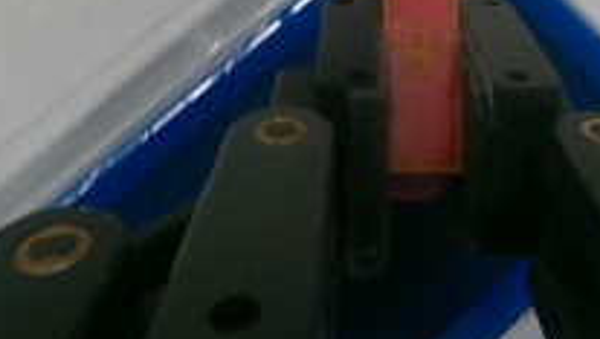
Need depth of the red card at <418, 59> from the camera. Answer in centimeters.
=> 9.8 centimeters
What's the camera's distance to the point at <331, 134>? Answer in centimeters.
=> 7.9 centimeters
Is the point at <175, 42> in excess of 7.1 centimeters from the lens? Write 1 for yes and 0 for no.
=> 1
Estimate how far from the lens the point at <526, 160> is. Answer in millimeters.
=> 84 millimeters
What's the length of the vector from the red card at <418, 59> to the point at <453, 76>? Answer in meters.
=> 0.006 meters
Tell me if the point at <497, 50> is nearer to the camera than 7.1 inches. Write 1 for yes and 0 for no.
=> 1
